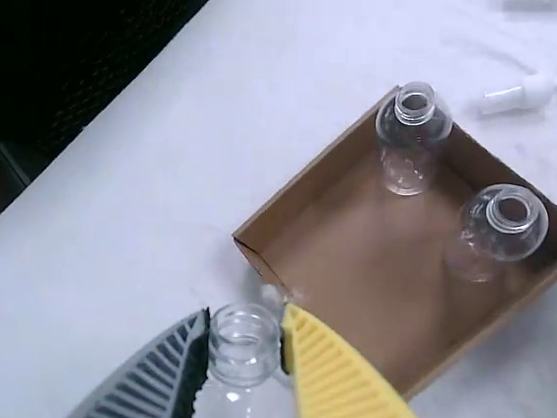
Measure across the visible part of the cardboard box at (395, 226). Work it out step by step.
Physical span: about 15.1 cm
Opposite edges: (325, 149), (492, 332)
Span in the image = sqrt((492 - 325)^2 + (332 - 149)^2) = 248 px
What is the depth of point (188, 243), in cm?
37.2
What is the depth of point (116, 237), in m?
0.39
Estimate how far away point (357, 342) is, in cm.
31.5
